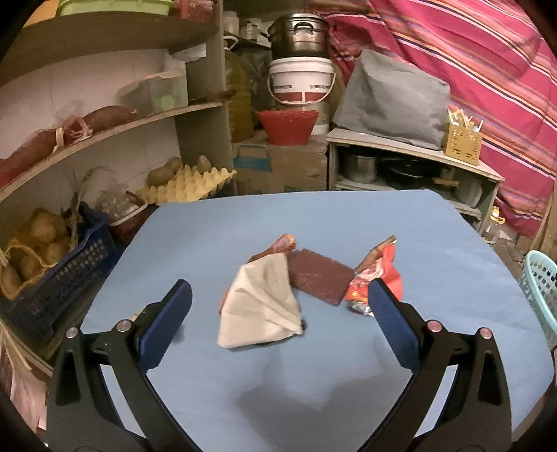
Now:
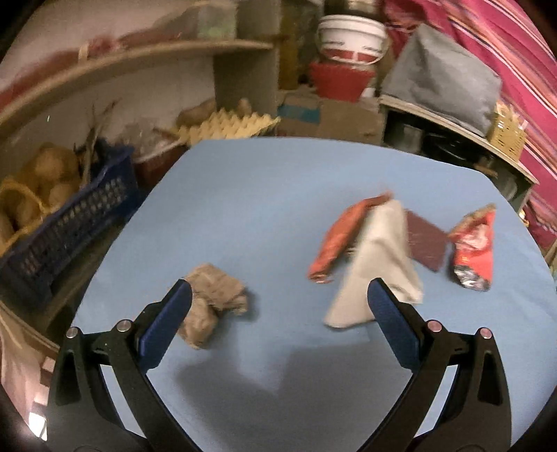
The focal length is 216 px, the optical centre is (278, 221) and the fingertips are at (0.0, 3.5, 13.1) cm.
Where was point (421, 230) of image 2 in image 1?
[321, 270]
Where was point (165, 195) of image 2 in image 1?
[137, 251]
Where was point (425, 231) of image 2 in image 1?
[326, 270]
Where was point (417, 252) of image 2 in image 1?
[315, 290]
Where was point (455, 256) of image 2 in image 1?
[347, 291]
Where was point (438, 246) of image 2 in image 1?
[340, 282]
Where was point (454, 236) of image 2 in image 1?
[359, 270]
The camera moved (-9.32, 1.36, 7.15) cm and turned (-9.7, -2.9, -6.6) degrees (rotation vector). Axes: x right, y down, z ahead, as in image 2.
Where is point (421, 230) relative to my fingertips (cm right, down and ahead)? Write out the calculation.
Match in image 1: (321, 270)
Lens distortion: too large to triangulate
Depth by eye ≈ 20.3 cm
Right of the camera ≈ 16.0 cm
Down from the camera ≈ 1.0 cm
Offset = (right, down, depth) − fingertips = (16.0, 1.0, 20.3) − (0.0, 3.5, 13.1) = (16.0, -2.5, 7.2) cm
Between the fingers? no
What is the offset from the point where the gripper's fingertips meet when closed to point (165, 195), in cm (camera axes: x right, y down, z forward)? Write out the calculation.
Match in image 1: (137, 251)
Lens distortion: too large to triangulate
Depth by eye ≈ 26.6 cm
Right of the camera ≈ -15.6 cm
Down from the camera ≈ -3.6 cm
Offset = (right, down, depth) − fingertips = (-15.6, -3.6, 26.6) − (0.0, 3.5, 13.1) = (-15.6, -7.1, 13.5) cm
Between the fingers? no
